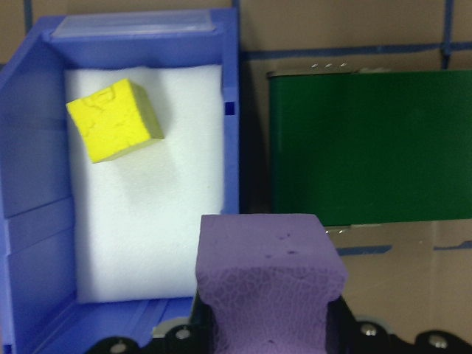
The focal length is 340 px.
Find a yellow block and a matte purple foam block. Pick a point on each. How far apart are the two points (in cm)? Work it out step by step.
Yellow block: pixel (115, 119), depth ≈ 30.8 cm
Matte purple foam block: pixel (271, 271), depth ≈ 12.6 cm
Offset in the image plane ≈ 15.1 cm
Depth offset = 30.8 - 12.6 = 18.2 cm
Distance = sqrt(offset in the image plane^2 + depth offset^2) = sqrt(15.1^2 + 18.2^2) = 23.6 cm
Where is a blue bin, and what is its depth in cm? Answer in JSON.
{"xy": [45, 321], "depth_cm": 32.3}
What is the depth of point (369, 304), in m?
0.421
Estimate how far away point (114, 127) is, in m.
0.309
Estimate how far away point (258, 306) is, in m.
0.130
